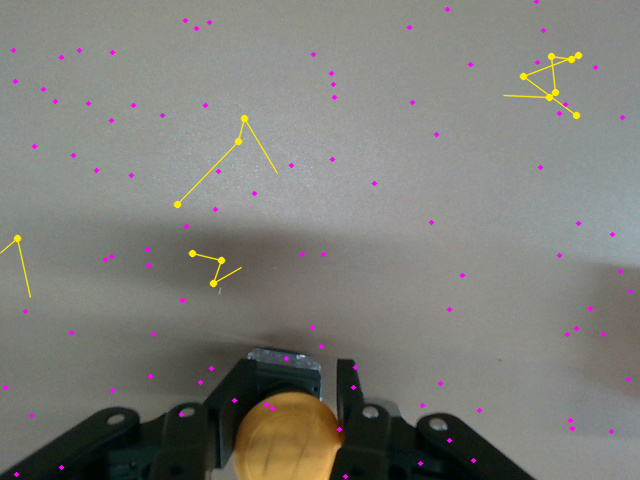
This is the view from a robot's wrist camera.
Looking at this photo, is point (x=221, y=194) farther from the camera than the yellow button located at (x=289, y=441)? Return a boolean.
true
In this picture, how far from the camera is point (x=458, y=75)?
21.6 cm
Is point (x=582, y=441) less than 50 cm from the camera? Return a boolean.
true
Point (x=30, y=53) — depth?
18.5 cm
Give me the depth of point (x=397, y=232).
21.8 cm
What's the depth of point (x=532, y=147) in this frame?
22.6 cm
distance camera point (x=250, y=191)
20.5 cm
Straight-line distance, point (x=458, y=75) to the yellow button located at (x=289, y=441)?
20.3 cm
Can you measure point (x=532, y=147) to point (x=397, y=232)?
9.6 cm
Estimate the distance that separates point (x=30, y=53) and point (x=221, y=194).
11.1 cm
